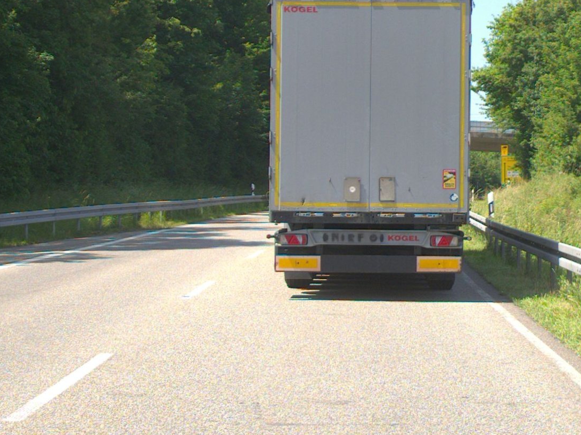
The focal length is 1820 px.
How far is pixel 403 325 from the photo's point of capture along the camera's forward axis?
19547 mm

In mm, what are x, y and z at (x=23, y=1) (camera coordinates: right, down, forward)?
(-8031, -6451, 55057)

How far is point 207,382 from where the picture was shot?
1388cm

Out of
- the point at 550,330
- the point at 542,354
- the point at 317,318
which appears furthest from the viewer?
the point at 317,318

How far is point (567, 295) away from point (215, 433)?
1289cm

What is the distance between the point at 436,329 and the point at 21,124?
34.8 metres

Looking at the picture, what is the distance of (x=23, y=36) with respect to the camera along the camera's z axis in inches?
2071

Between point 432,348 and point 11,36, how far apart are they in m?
37.7

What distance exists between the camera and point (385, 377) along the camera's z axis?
1448 cm

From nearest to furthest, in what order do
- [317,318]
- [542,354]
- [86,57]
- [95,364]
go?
[95,364] → [542,354] → [317,318] → [86,57]

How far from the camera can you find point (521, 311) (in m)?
21.4

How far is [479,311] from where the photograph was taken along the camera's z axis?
71.9ft

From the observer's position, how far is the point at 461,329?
62.7 ft

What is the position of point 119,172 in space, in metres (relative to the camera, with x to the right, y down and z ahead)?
(-6.78, -1.76, 72.40)

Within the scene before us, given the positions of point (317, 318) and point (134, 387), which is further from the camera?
point (317, 318)

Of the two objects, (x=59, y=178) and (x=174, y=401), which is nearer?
(x=174, y=401)

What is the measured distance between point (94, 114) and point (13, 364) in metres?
55.6

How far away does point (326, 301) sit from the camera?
23.0 m

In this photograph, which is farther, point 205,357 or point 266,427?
point 205,357

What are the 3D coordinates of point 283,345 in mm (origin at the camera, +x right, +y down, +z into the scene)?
(-68, 1190, 17063)

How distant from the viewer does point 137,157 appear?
263ft

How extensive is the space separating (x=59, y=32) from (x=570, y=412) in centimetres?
5108

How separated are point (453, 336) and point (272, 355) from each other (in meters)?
2.79
